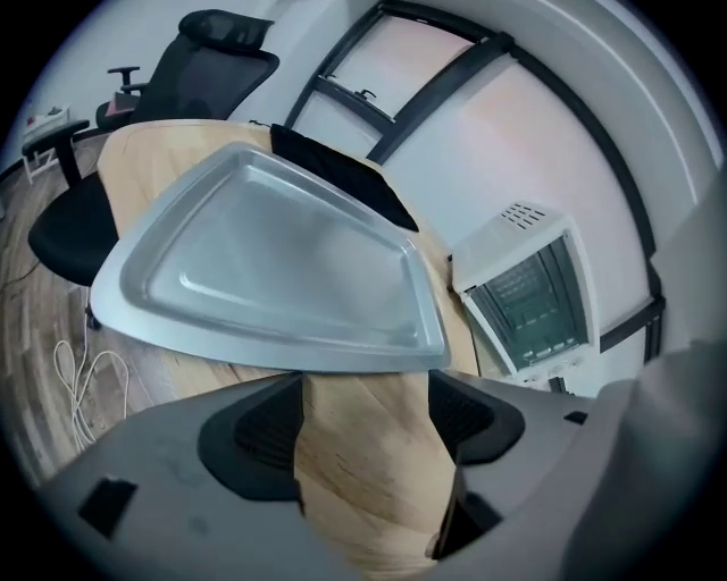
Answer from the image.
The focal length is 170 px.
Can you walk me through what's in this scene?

A silvery metal tray lies on a light wooden table, with a flat black object behind it and a white toaster oven to the right. Black office chairs stand on a wood-look floor at the left, where a pale cable lies loosely coiled. The gripper's two dark-tipped fingers reach in from the bottom, and a dark-framed window is in the background.

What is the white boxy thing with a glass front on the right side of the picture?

It looks like a small toaster oven.

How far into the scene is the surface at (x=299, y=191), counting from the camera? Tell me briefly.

The camera is 193 millimetres from the surface at (x=299, y=191).

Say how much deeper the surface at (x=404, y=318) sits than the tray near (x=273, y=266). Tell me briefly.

Around 74 millimetres deeper.

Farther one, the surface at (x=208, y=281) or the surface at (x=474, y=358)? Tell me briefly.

The surface at (x=474, y=358) lies farther out.

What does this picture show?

It's a fisheye view from a gripper over a wooden table holding a big metal tray, with a small white oven and office chairs around it.

